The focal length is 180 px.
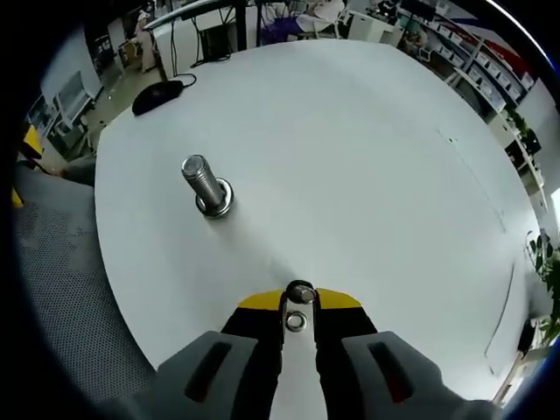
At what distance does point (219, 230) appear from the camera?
0.159 meters

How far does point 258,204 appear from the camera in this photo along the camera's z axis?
0.172 meters

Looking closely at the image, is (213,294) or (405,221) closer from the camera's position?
(213,294)

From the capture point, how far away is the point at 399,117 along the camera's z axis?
0.254 m

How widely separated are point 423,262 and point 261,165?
20.8cm

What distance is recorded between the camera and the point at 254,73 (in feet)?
0.889

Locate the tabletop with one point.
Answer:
[367, 157]

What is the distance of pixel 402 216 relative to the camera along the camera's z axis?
0.591 feet

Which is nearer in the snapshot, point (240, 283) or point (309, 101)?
point (240, 283)

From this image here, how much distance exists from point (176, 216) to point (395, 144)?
0.288 meters

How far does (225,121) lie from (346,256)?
0.713 ft

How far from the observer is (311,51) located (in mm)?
342

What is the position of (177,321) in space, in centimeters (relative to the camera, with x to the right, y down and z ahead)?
(-10.6, 10.4, 12.2)

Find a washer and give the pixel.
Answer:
[289,323]

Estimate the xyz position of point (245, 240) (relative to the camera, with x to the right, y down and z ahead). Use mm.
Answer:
(-42, 28, 158)

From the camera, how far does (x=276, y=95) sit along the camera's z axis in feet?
0.792

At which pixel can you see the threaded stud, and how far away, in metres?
(203, 183), 0.119 metres

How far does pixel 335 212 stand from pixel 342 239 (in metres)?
0.027

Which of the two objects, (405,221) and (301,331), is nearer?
(301,331)

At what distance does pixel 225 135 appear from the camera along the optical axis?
0.203 metres
